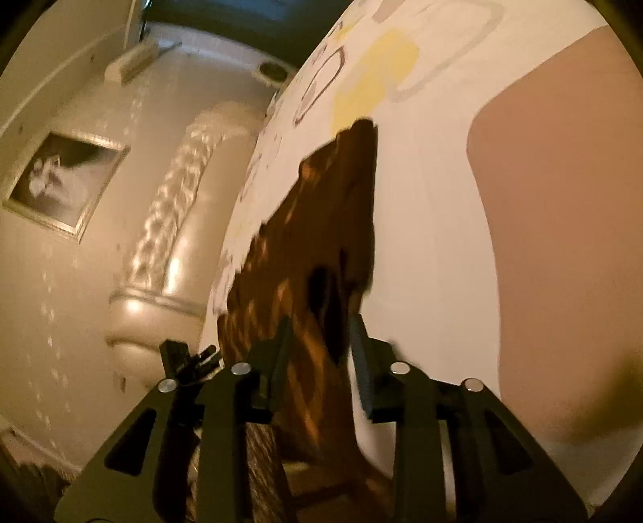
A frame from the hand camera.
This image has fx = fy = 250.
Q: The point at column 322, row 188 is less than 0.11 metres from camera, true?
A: No
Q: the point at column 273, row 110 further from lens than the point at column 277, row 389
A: Yes
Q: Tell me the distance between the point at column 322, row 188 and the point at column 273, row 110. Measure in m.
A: Approximately 1.549 metres
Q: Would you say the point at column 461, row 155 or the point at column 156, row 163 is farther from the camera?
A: The point at column 156, row 163
